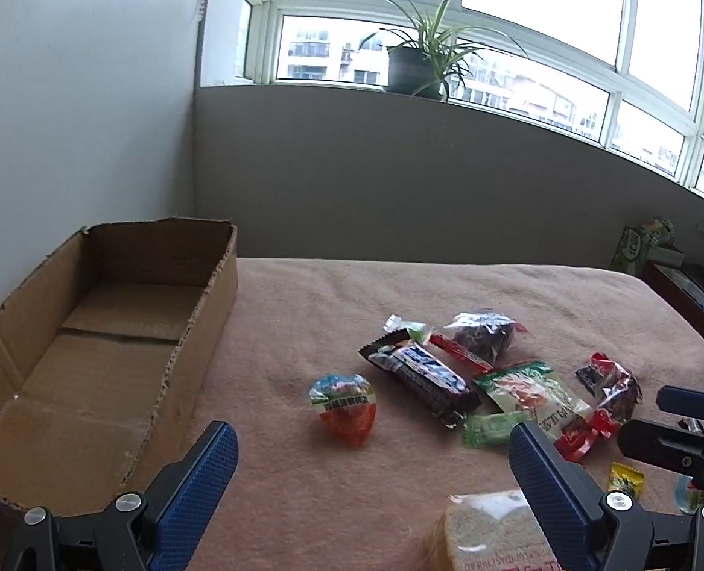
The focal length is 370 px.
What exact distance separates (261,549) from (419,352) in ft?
0.543

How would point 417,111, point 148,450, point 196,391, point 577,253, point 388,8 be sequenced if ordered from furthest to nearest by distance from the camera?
point 388,8 → point 577,253 → point 417,111 → point 196,391 → point 148,450

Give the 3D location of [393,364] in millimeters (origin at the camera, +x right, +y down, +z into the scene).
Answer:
(28, 53, 245)

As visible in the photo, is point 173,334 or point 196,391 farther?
point 173,334

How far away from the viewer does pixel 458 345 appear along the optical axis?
0.890 feet

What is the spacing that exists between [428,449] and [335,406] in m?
0.062

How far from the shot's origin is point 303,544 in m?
0.148

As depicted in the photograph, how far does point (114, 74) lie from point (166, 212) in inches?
11.86

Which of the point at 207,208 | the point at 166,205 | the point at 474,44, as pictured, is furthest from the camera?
the point at 474,44

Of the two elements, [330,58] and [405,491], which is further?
[330,58]

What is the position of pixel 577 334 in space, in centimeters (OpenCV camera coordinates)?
(22.2, 4.4, 31.6)

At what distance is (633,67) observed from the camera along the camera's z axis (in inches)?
47.78

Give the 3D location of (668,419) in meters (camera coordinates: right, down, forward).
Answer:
(0.276, 0.110, 0.220)

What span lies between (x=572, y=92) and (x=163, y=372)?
1875mm

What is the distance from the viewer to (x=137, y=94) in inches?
16.56

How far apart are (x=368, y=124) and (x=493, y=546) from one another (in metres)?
0.730

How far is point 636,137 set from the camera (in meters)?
1.418

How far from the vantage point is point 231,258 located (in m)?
0.271

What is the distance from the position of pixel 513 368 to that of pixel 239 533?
0.748 ft

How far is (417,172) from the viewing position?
0.756 m

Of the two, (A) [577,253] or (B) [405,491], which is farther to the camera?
(A) [577,253]

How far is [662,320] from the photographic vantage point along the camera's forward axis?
36.9cm

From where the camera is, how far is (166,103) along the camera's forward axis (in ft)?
1.725
